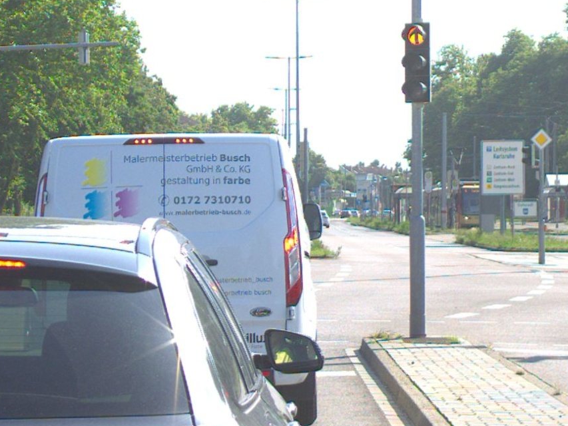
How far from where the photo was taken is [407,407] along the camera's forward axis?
55.7 ft

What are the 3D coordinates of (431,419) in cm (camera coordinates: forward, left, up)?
(1582, -102, -142)

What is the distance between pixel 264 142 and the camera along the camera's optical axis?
14.8m

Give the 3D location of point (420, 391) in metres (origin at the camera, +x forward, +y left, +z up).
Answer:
(17.07, -1.02, -1.32)

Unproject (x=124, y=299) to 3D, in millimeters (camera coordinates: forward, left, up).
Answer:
(4909, 343, -185)

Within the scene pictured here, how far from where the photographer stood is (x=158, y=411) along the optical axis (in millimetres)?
4567

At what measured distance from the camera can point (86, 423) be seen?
15.5 ft

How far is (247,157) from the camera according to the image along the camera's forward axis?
1481 centimetres

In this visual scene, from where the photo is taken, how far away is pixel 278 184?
14771mm

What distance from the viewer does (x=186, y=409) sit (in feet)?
15.5

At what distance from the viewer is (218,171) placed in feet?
48.4

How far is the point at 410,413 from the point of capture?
16.4 meters
